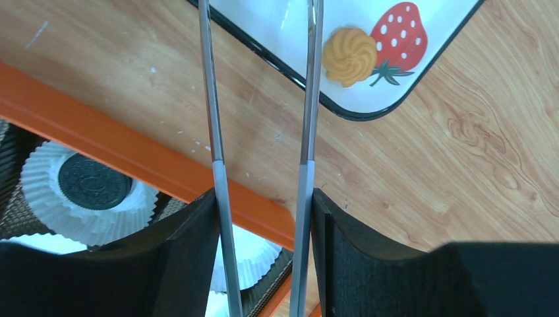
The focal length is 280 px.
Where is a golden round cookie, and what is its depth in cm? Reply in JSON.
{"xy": [350, 47], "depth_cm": 20.1}
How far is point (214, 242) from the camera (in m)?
0.124
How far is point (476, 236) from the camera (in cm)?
31.9
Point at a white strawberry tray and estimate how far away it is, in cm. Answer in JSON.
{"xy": [412, 28], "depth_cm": 21.8}
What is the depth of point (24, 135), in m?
0.183
